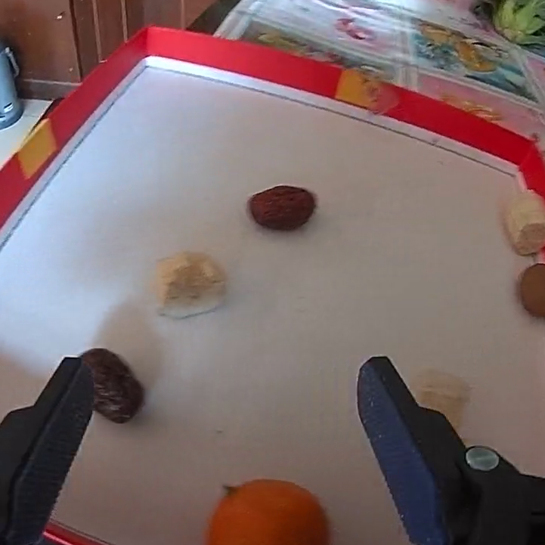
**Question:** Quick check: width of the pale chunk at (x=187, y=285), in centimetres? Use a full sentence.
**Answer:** For the pale chunk at (x=187, y=285), the width is 2.4cm.

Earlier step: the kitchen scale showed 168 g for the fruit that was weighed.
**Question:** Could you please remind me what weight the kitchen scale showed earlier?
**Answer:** 168 g

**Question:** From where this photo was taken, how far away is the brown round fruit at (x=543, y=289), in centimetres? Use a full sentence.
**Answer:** Along the camera's viewing axis, the brown round fruit at (x=543, y=289) is 17.4cm out.

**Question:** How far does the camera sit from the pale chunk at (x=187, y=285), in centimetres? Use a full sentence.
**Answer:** The distance from the camera to the pale chunk at (x=187, y=285) comes out to 15.5cm.

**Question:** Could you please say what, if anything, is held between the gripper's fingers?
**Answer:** The gripper is not holding anything between its fingers.

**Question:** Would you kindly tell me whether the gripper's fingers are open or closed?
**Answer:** Open

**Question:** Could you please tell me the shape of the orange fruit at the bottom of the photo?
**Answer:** Round

